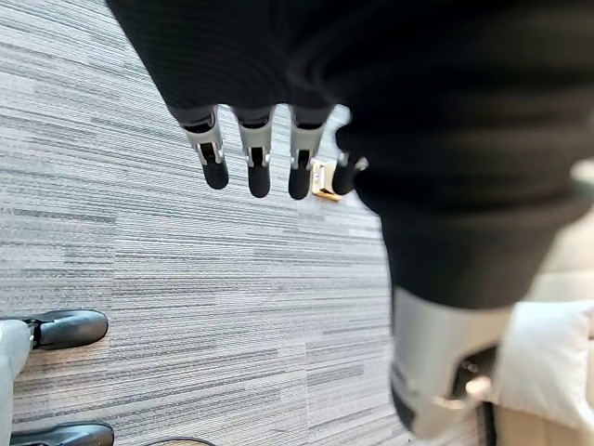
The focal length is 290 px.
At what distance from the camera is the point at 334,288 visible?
0.87m

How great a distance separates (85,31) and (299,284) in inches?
28.85

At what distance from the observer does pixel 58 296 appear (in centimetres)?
52.1

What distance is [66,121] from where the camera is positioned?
1.830 feet

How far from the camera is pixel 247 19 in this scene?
0.06 metres

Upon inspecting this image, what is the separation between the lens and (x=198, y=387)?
628mm

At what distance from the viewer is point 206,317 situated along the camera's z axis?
0.65m

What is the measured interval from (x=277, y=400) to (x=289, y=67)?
79.0cm

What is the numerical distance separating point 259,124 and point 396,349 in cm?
11.4

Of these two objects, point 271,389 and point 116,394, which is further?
point 271,389

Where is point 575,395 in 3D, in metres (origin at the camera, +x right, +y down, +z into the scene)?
(0.874, 0.494, 0.923)

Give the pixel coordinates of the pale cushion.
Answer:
[544, 365]

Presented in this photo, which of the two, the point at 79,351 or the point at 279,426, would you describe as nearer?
the point at 79,351

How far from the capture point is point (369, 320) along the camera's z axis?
0.94m

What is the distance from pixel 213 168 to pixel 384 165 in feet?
0.42

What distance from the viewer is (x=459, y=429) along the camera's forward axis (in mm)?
1147

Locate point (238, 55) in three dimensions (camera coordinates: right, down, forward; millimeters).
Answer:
(-16, -45, 71)

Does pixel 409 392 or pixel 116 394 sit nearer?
pixel 409 392
